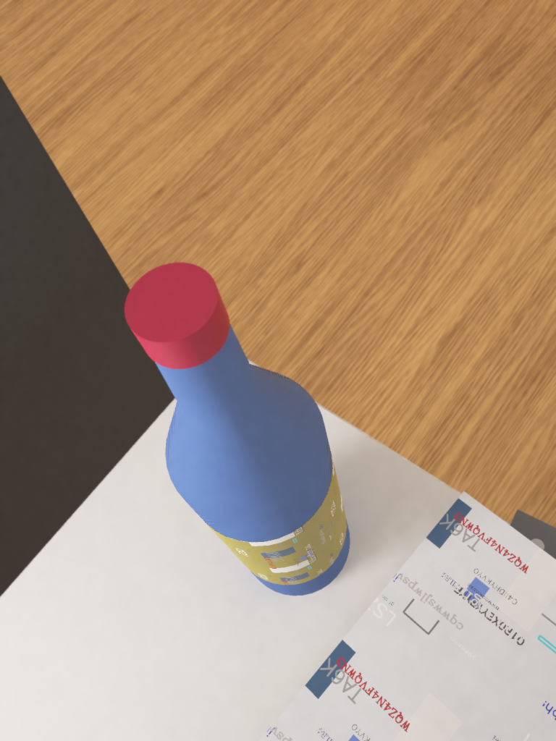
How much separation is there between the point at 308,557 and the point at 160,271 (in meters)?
0.215

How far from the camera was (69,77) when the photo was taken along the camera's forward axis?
2156 mm

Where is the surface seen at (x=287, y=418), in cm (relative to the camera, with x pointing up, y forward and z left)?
(-2.0, 27.1, -0.4)

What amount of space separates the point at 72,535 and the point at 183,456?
262 millimetres

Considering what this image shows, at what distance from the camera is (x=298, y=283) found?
1612 mm

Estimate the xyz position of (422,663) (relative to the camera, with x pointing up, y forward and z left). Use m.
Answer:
(-0.180, 0.401, -0.089)

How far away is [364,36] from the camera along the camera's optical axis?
2021mm

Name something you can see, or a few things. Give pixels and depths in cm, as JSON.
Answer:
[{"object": "bottle", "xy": [241, 437], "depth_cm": 25.5}]

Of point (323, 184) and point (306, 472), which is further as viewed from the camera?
point (323, 184)

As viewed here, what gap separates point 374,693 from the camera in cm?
39.8

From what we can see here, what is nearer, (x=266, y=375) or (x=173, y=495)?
(x=266, y=375)

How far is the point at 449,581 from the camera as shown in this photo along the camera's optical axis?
42.1 cm

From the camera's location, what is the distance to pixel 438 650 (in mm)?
403

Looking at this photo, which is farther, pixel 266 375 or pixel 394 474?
pixel 394 474

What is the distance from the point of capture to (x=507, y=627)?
404mm

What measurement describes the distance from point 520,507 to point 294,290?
716mm

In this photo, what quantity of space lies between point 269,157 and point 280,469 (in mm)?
1689

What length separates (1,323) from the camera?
0.546 meters
